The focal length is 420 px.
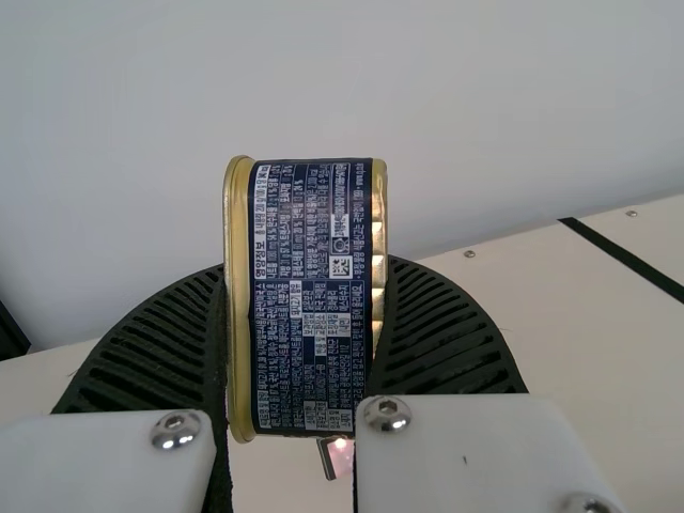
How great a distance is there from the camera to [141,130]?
1.398ft

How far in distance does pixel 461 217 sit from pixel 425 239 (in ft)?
0.190

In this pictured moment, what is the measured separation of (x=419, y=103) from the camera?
48.1 cm

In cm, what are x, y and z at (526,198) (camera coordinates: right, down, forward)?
(26.1, -7.3, 59.0)

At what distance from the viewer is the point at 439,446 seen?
0.061 meters

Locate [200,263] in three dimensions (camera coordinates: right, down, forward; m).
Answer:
(-0.177, 0.017, 0.521)

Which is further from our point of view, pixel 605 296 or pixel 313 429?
pixel 605 296

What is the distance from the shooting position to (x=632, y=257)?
49.4 centimetres

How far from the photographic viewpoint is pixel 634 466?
1.024ft

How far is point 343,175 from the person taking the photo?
0.112 m

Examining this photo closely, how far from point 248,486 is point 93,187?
0.340 meters

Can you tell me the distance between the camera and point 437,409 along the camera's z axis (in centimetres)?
6.7

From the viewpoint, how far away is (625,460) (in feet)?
1.037

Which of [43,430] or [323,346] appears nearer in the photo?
[43,430]

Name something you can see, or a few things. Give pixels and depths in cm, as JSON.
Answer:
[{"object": "can", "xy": [310, 298], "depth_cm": 11.3}]

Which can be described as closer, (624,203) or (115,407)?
(115,407)

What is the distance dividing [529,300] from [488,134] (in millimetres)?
214

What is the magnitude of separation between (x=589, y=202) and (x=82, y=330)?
0.726 meters
